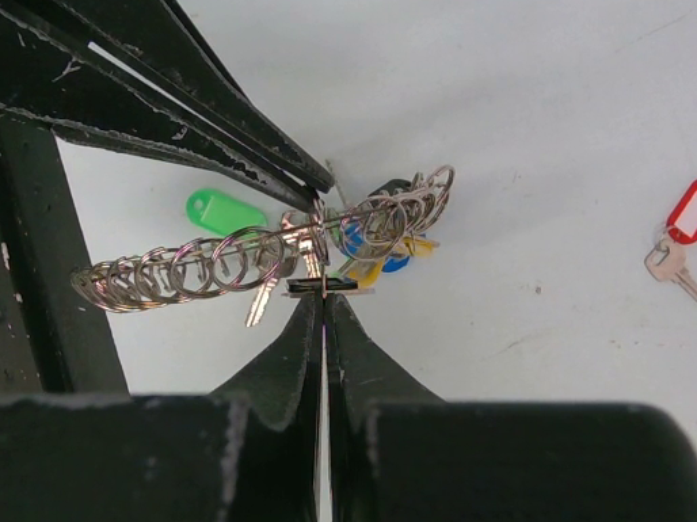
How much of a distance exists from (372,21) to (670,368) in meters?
0.28

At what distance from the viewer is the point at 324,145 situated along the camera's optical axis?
1.028ft

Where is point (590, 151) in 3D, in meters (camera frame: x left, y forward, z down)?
(-0.153, 0.336, -0.069)

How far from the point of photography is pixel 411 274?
0.32 metres

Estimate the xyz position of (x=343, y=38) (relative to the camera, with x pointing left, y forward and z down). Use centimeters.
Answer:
(0.3, 31.7, -13.5)

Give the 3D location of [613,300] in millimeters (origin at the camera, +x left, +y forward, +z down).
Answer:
(-165, 335, 24)

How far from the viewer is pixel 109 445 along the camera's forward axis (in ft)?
0.11

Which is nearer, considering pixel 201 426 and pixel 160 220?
pixel 201 426

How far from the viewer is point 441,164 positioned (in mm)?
322

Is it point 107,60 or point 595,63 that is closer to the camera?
point 107,60

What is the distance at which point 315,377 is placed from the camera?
89 mm

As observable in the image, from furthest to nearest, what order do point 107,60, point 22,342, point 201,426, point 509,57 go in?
point 509,57 > point 22,342 > point 107,60 > point 201,426

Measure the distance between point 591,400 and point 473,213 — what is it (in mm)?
136

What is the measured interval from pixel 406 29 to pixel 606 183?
159 mm

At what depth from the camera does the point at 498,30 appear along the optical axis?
0.33 meters

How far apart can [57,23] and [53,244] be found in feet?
0.78

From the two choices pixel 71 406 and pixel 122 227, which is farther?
pixel 122 227

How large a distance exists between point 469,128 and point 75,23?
0.27 metres

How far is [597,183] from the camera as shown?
0.34 meters

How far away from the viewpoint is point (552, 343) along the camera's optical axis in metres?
0.33

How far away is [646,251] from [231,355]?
0.867 ft

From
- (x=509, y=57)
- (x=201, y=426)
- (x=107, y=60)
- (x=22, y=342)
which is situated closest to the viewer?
(x=201, y=426)

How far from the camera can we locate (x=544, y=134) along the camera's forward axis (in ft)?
1.09
